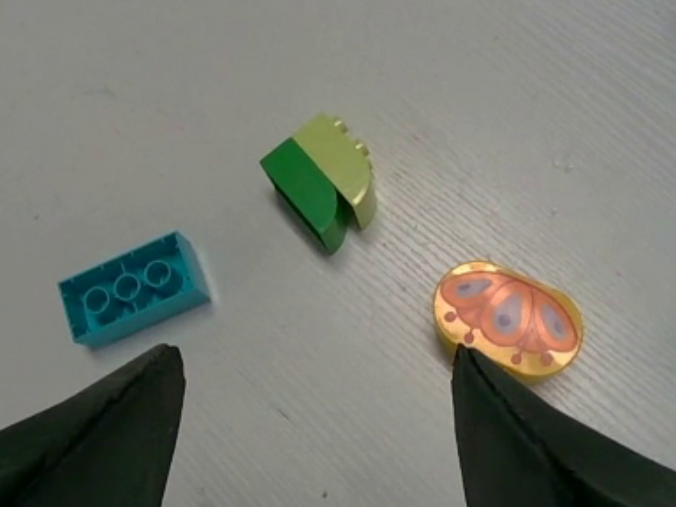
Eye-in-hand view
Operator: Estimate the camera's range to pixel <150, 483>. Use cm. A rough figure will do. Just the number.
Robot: 13
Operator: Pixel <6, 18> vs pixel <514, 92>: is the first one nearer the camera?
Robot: No
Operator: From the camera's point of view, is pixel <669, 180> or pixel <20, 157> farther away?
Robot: pixel <20, 157>
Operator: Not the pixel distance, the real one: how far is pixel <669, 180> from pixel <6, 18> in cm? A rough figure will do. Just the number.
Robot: 38
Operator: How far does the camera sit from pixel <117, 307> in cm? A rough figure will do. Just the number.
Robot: 33
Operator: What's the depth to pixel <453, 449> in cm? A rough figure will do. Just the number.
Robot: 30
